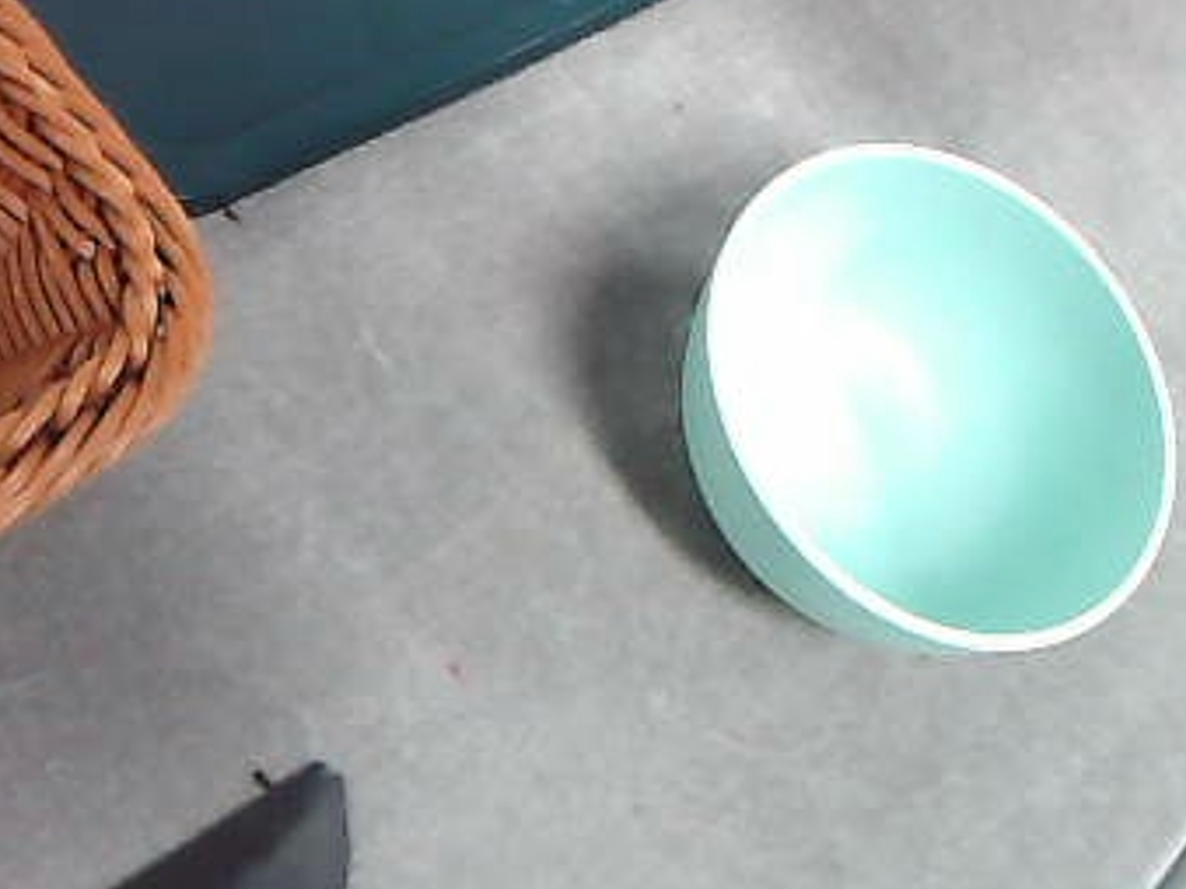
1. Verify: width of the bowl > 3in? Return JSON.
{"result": true}
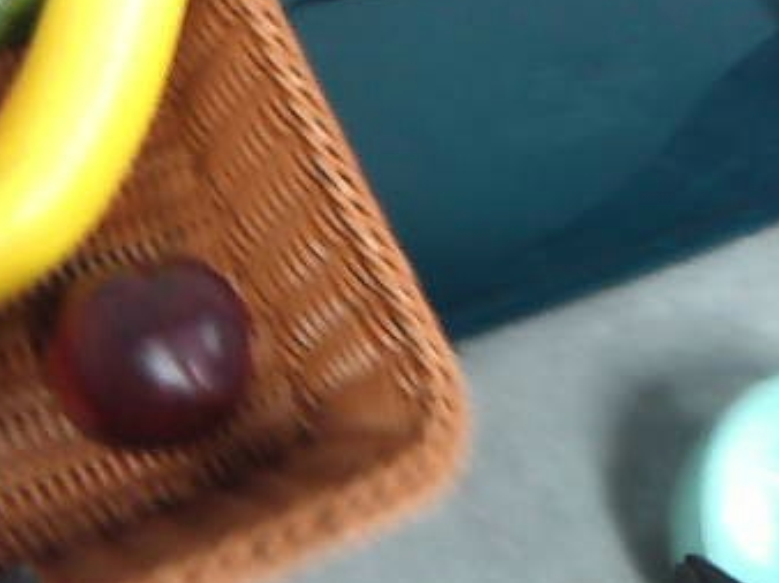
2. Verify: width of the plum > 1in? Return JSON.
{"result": true}
